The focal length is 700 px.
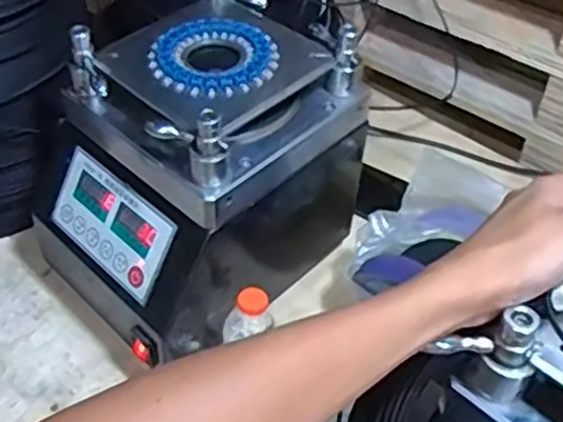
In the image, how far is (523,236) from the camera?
16.81 inches

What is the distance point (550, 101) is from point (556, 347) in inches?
26.29

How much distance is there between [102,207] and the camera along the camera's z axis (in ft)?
2.220

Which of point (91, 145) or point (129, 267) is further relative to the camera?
point (91, 145)

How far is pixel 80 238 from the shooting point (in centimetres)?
69.2

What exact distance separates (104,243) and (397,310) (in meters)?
0.370

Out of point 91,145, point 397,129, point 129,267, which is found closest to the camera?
point 129,267

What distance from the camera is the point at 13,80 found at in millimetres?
714

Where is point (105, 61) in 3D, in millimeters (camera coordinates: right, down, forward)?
(-167, -142, 646)

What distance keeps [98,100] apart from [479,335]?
0.411 metres

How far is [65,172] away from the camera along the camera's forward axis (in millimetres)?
695

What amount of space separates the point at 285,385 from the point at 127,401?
3.01 inches

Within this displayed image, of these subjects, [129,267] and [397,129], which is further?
[397,129]

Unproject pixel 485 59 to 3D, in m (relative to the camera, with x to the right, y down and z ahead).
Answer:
(0.319, -0.243, 1.147)

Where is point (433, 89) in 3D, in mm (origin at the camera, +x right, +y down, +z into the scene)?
(235, -193, 1136)

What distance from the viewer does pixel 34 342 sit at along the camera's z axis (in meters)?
0.747

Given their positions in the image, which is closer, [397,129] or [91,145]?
[91,145]

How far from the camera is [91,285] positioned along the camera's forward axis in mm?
787

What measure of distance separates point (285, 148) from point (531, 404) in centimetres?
28.2

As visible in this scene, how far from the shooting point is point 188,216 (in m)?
0.603

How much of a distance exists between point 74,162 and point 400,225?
348 millimetres

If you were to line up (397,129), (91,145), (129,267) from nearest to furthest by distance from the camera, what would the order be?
(129,267) → (91,145) → (397,129)

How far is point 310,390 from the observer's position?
356 millimetres
